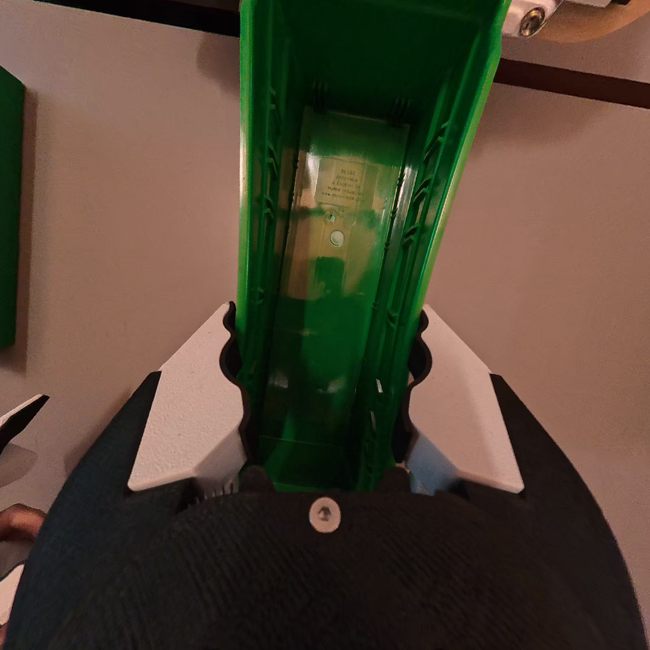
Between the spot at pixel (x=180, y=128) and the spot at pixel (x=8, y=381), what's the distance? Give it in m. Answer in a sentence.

They're about 0.334 m apart.

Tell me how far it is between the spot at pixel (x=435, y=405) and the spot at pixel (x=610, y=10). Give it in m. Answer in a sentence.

They're about 0.259 m apart.

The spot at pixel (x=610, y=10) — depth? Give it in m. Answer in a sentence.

The camera is 0.158 m from the spot at pixel (x=610, y=10).

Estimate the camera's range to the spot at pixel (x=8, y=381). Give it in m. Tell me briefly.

Looks like 0.304 m.

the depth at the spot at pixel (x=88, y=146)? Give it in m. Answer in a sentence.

It's roughly 0.273 m from the lens.

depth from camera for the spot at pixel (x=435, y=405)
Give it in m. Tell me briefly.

Estimated at 0.076 m.

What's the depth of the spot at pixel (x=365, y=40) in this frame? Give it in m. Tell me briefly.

0.138 m, roughly.

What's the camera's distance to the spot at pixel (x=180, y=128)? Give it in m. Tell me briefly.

0.268 m or so.

